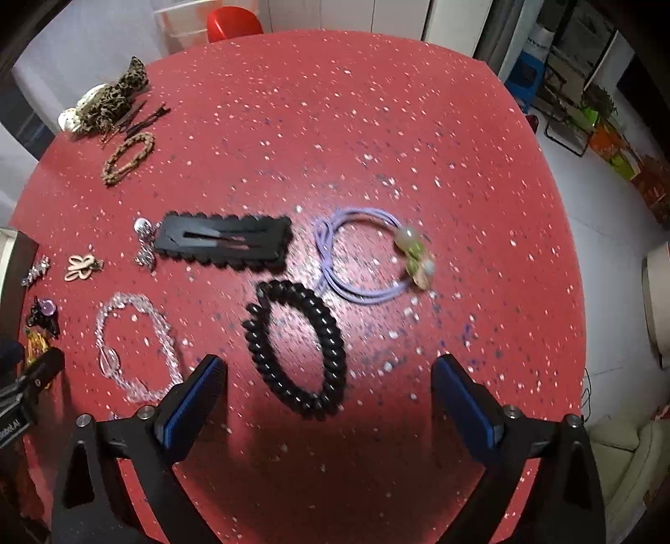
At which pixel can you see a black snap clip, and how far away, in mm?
(226, 242), 123 mm

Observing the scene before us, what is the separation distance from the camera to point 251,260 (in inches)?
4.66

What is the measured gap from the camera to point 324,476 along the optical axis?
3.86 inches

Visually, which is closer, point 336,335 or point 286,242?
point 336,335

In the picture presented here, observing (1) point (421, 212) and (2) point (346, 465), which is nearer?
(2) point (346, 465)

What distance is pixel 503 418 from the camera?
0.060 meters

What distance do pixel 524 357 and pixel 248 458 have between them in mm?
159

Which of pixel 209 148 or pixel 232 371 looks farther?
pixel 209 148

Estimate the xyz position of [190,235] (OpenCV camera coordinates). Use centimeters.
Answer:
(-7.5, -2.7, 12.4)

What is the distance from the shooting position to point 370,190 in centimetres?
13.9

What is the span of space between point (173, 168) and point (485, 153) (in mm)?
234

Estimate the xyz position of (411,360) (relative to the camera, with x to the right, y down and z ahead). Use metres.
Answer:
(0.040, 0.036, 0.114)

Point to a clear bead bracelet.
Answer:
(134, 347)

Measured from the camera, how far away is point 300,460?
10.1 cm

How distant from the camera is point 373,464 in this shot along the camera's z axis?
100 millimetres

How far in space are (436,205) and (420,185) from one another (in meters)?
0.016

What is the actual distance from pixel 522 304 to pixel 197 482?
210mm

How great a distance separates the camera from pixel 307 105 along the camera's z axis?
0.162m

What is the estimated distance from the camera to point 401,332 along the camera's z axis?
11.8 centimetres

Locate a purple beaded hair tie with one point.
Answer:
(369, 255)

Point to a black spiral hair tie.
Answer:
(300, 349)
